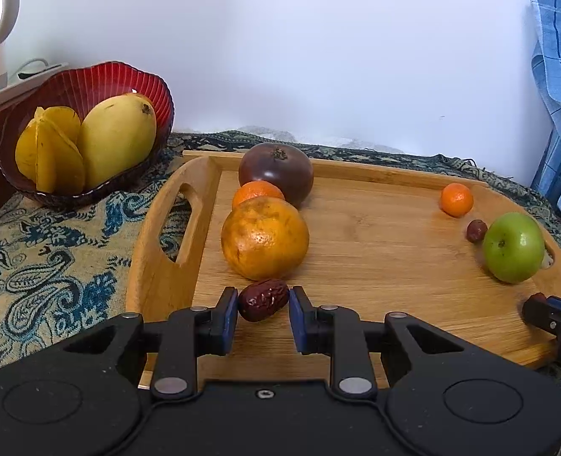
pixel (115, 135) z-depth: 9.8 inches
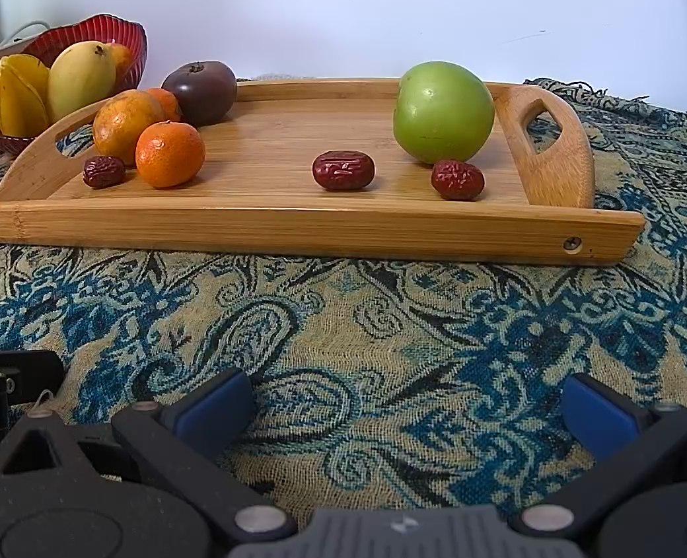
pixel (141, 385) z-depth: 6.5 inches
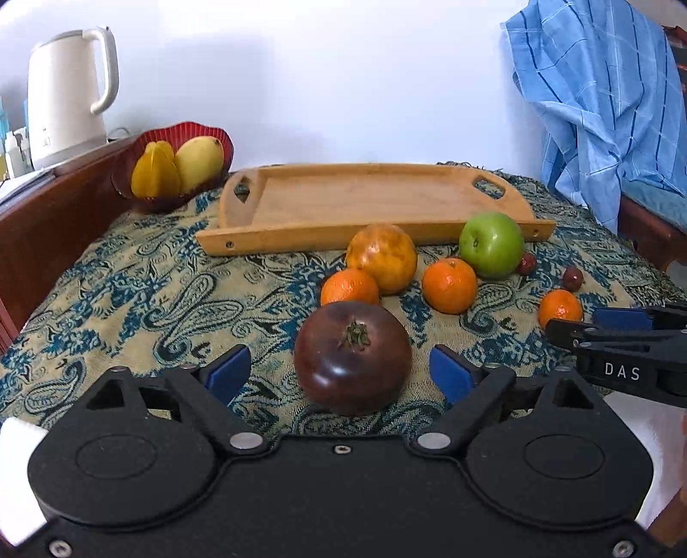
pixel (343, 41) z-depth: 22.2 inches
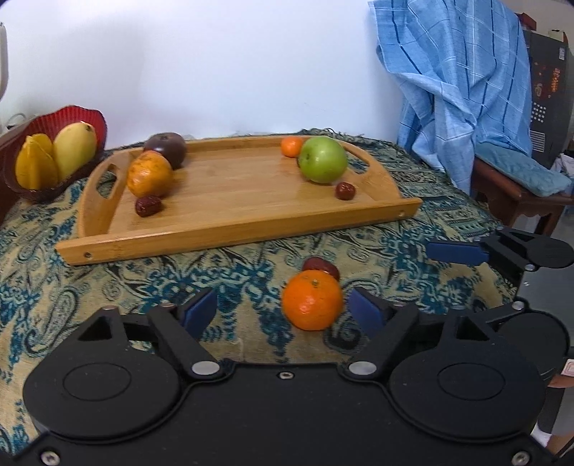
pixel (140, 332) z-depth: 3.3 inches
